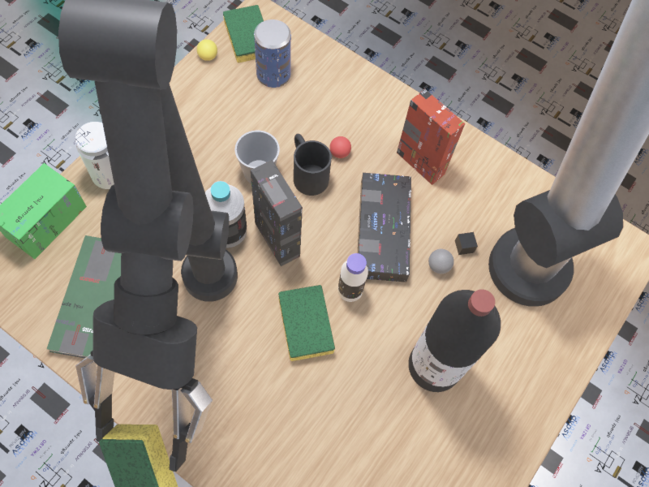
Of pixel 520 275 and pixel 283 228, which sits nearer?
pixel 283 228

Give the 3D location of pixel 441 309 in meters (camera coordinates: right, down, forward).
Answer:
(0.155, 0.088, 0.944)

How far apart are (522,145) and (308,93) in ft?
4.013

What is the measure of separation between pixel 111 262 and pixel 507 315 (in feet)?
2.198

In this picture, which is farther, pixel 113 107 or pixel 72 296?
pixel 72 296

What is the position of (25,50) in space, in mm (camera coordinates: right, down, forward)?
(-1022, -659, 2437)

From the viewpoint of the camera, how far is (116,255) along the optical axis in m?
1.195

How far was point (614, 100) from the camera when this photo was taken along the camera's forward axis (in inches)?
31.89

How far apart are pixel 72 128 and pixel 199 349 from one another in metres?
1.428

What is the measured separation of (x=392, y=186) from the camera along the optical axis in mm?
1255

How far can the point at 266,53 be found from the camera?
127.7 centimetres

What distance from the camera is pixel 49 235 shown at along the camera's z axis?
3.929ft

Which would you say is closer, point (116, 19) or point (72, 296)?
point (116, 19)

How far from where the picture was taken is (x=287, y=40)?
1.270 m

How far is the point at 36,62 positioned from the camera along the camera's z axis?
2.419 meters

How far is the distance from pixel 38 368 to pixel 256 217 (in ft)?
3.655

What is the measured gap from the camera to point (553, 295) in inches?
46.66
